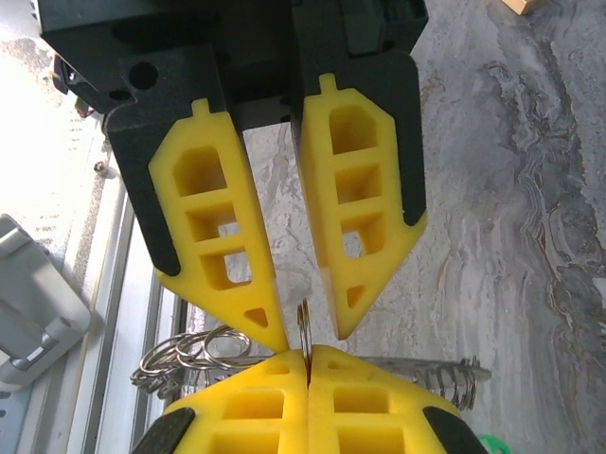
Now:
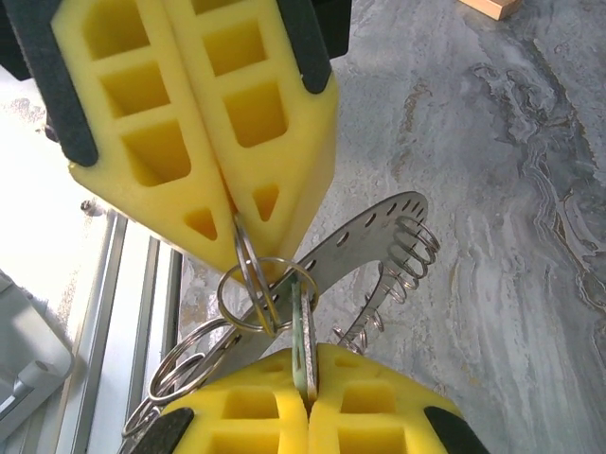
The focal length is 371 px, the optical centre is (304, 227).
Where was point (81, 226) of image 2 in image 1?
[95, 187]
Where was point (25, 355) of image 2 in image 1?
[47, 309]
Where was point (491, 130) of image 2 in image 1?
[496, 135]
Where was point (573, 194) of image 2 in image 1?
[559, 207]
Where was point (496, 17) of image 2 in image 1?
[519, 11]
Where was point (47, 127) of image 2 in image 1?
[56, 76]
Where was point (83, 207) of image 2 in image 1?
[97, 168]
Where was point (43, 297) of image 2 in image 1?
[58, 253]
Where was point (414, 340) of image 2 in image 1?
[400, 326]
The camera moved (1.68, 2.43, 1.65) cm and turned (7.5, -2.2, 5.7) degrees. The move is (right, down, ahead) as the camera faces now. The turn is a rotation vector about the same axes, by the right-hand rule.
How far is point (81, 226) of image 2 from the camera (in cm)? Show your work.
In image 1: (95, 187)
Lens distortion: small
Without the rotation = (95, 187) rotated by (-7.5, 2.2, -5.7) degrees = (113, 256)
Shift in x = 113 - 81 = 32 px
Pixels from centre = 113 - 304 = -191 px
Depth = (focal length * move right - pixels from centre * move ahead) / shift = (371 * 1.68 - (-191) * 1.65) / 32 = (623.28 - (-315.15)) / 32 = 938.43 / 32 = 29.3 cm
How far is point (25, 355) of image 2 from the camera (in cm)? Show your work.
In image 1: (47, 309)
Lens distortion: small
Without the rotation = (47, 309) rotated by (-7.5, 2.2, -5.7) degrees = (69, 384)
Shift in x = 69 - 25 = 44 px
Pixels from centre = 69 - 304 = -235 px
Depth = (focal length * move right - pixels from centre * move ahead) / shift = (371 * 1.68 - (-235) * 1.65) / 44 = (623.28 - (-387.75)) / 44 = 1011.03 / 44 = 23.0 cm
